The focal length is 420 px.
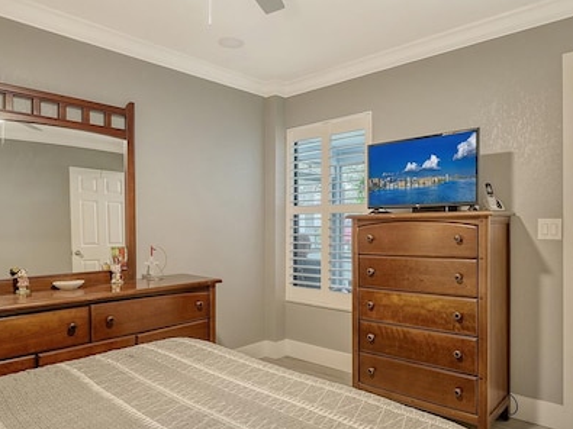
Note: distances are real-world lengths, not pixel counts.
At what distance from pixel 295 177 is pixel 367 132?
2.97ft

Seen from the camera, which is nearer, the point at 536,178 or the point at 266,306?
the point at 536,178

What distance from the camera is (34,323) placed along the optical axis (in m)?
2.28

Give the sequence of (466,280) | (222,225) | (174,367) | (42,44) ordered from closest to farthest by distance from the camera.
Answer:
1. (174,367)
2. (466,280)
3. (42,44)
4. (222,225)

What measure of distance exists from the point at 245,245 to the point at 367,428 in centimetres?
298

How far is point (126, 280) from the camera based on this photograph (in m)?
3.10

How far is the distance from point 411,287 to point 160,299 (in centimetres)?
161

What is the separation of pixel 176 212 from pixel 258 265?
40.0 inches

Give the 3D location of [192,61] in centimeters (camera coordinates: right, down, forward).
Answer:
(-76, -125, 353)

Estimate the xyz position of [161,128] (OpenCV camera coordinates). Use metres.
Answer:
(-0.97, -0.67, 3.39)

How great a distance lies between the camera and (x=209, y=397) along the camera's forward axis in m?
1.27

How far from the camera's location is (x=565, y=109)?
2.48 meters

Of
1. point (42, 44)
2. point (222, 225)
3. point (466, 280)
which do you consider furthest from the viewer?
point (222, 225)

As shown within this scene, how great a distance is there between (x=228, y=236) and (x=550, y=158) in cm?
258

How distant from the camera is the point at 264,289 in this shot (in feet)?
13.5

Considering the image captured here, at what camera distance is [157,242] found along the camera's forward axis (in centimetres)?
335

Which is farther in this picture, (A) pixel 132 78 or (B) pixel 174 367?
(A) pixel 132 78

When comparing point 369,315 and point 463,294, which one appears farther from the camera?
point 369,315

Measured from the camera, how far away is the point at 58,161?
9.46 ft

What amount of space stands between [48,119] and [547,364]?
3.54 meters

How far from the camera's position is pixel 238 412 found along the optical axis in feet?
3.81

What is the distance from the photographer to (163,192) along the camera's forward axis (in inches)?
133

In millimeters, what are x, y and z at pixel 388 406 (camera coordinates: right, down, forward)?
(291, 548, 1180)
